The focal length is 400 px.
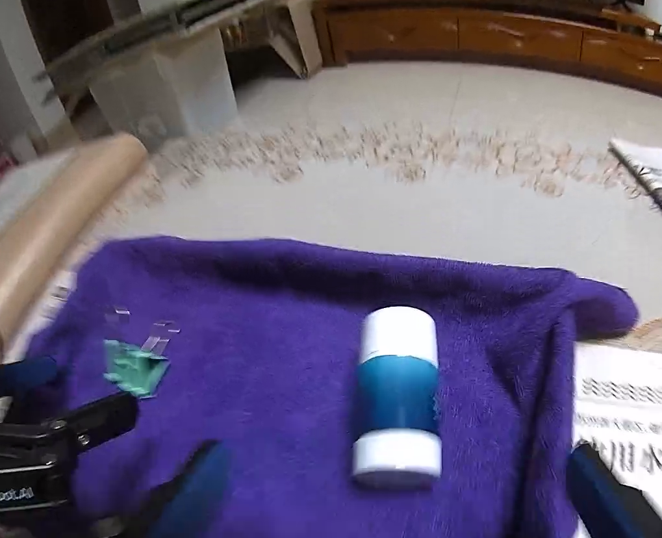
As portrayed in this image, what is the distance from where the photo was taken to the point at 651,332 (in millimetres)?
177

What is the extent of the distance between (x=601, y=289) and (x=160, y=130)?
160.3cm

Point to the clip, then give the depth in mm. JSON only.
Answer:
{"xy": [136, 368], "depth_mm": 217}

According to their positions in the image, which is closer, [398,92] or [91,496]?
[91,496]

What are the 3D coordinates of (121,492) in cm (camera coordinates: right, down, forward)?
(-12.5, 11.7, 17.7)

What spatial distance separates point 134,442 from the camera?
0.652ft

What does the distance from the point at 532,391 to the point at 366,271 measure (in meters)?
0.103

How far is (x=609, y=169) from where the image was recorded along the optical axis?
0.948 feet

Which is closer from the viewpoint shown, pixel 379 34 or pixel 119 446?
pixel 119 446

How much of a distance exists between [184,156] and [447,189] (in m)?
0.323

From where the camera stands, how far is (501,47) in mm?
1515

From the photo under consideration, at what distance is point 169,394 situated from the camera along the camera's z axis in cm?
21.5

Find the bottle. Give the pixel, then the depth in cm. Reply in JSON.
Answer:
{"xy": [399, 397], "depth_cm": 15.0}

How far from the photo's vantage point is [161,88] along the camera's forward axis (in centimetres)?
124.1

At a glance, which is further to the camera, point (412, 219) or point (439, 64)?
point (439, 64)

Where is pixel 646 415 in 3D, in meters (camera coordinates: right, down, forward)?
(0.159, 0.070, 0.146)

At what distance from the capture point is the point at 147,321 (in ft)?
0.857

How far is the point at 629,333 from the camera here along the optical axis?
18.1 cm

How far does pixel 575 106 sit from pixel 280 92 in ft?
4.164
